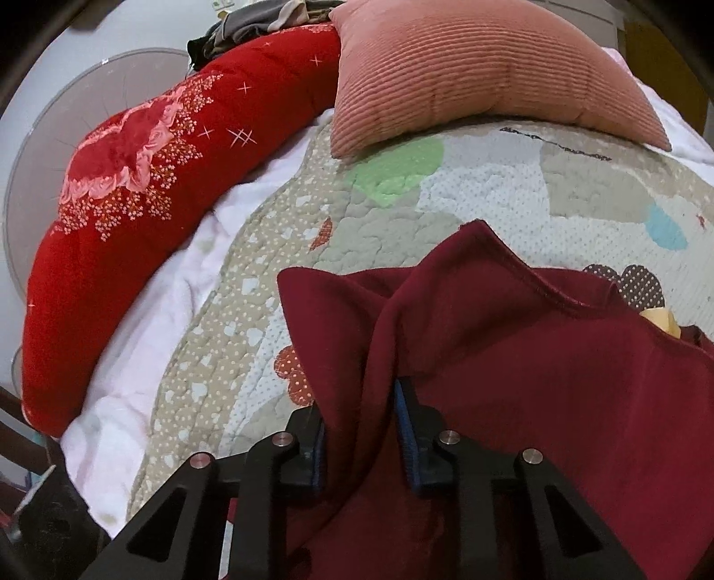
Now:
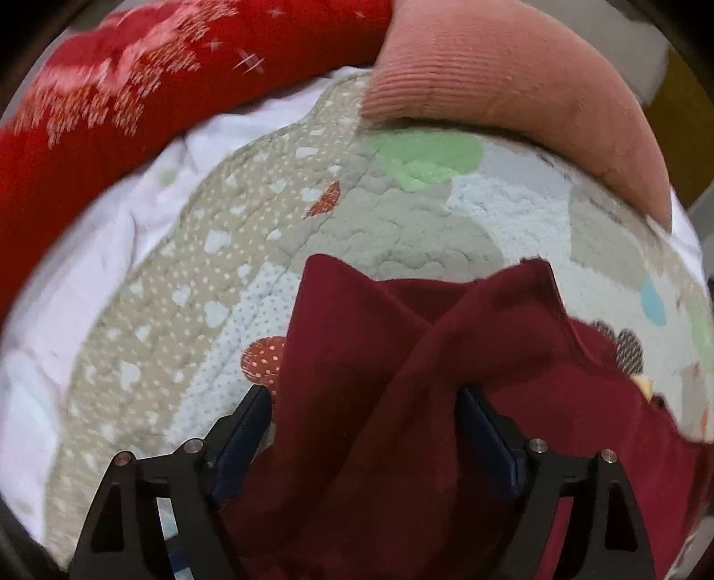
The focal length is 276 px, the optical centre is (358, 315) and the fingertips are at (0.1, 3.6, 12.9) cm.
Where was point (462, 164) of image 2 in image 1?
[427, 166]
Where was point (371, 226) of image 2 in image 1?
[357, 244]
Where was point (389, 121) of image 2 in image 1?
[359, 153]
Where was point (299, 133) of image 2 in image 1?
[295, 186]
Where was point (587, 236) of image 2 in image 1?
[566, 186]
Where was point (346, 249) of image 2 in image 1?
[339, 267]
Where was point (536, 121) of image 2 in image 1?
[484, 97]
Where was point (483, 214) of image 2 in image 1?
[453, 204]
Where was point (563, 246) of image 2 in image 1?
[540, 205]
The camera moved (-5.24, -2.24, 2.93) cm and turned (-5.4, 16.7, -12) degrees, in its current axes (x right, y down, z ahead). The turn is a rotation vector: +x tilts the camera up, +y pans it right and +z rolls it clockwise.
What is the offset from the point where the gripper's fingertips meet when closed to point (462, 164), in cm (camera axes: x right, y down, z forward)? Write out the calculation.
In image 1: (427, 166)
Lens distortion: large, but it mostly cancels out here
With the camera's turn undone = (427, 166) rotated by (5.4, -16.7, 12) degrees = (379, 148)
Disparity in x = 379 − 462 = -83 px
Pixels from centre = 379 − 358 = 21 px
Depth = (focal length × move right − pixels from centre × move ahead) / disparity = (276 × (-5.24) − 21 × 2.93) / (-83) = (-1446.24 − 61.53) / (-83) = -1507.77 / (-83) = 18.2 cm
Right of the camera ≈ 8.2 cm
Down from the camera ≈ -11.9 cm
Offset = (right, down, depth) − fingertips = (8.2, -11.9, 18.2) − (0.1, 3.6, 12.9) = (8.1, -15.5, 5.3) cm
Would the fingertips close on that exact spot? no
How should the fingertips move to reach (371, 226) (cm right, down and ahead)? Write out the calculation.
In image 1: (357, 244)
Lens distortion: small
With the camera's turn undone = (357, 244) rotated by (5.4, -16.7, 12) degrees = (292, 205)
Disparity in x = 292 − 371 = -79 px
Pixels from centre = 292 − 358 = -66 px
Depth = (focal length × move right − pixels from centre × move ahead) / disparity = (276 × (-5.24) − (-66) × 2.93) / (-79) = (-1446.24 − (-193.38)) / (-79) = -1252.86 / (-79) = 15.9 cm
Right of the camera ≈ 0.8 cm
Down from the camera ≈ -5.3 cm
Offset = (right, down, depth) − fingertips = (0.8, -5.3, 15.9) − (0.1, 3.6, 12.9) = (0.7, -8.9, 3.0) cm
Would the fingertips close on that exact spot? no
